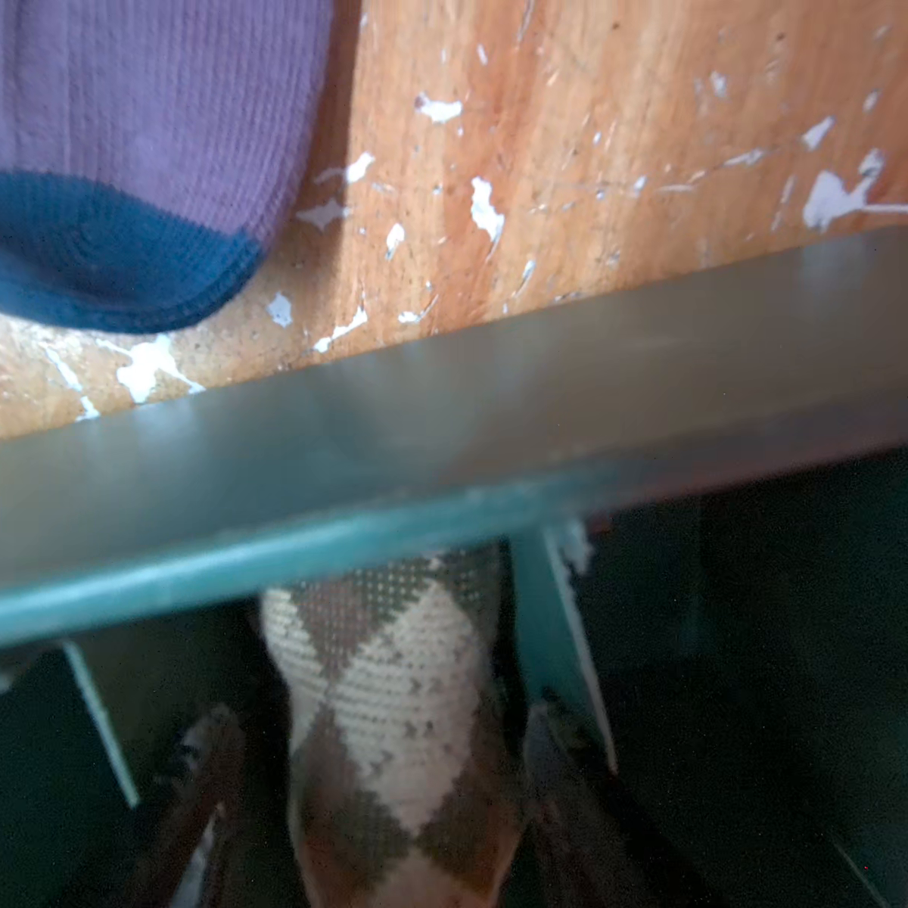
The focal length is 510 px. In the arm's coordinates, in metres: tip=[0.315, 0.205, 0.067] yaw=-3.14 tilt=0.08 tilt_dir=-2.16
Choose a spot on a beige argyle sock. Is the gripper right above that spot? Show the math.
Beige argyle sock: at (384, 675)
Going straight down, the gripper lands at: (381, 731)
Error right in the image ≈ 0.000 m
Error up in the image ≈ 0.018 m
Image right, in the arm's axes = (cos(yaw), sin(yaw)) = (cos(-3.14), sin(-3.14)) = (-1.000, -0.002)
Image up, in the arm's axes = (-sin(yaw), cos(yaw)) = (0.002, -1.000)
Move = error right * image right + error up * image up = 0.000 * (-1.000, -0.002) + 0.018 * (0.002, -1.000) = (0.000, -0.018) m
New position = tip + move = (0.315, 0.205) + (0.000, -0.018) = (0.315, 0.187) m
Length of the move = sqrt(0.000^2 + (-0.018)^2) = 0.018 m
Lined up (within 0.02 m)? 0.018 < 0.02, so yes
